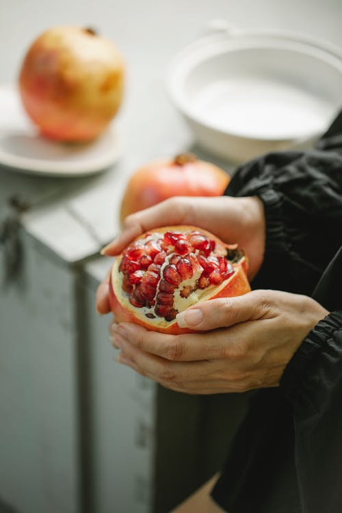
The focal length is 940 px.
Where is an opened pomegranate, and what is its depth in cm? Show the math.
Location: (174, 276)
Edges: (109, 295), (242, 254)
Size in pixels = sqrt((242 - 109)^2 + (295 - 254)^2) = 139 px
Real size ≈ 9.0 cm
Distance from the camera = focal length * real size / size in pixels = 940 * 9.0 / 139 = 60.9 cm
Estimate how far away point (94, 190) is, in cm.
85.6
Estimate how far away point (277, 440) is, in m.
0.671
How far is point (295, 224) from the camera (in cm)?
68.5
